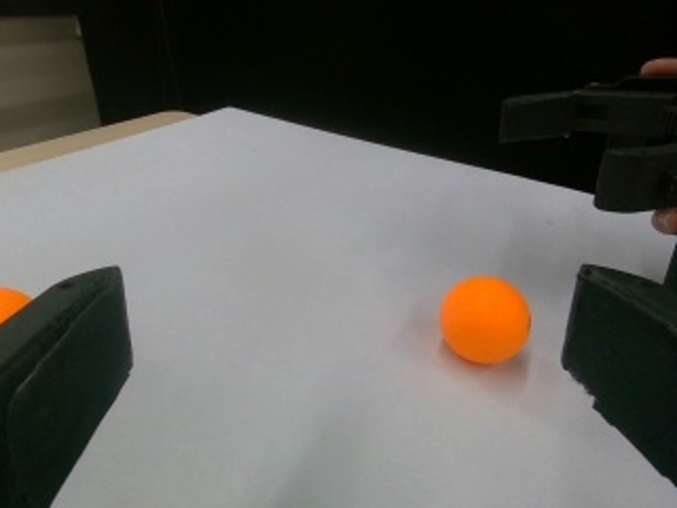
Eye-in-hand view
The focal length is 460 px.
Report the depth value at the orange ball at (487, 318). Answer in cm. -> About 19.9 cm.
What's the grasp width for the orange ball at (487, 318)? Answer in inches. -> About 1.5 in.
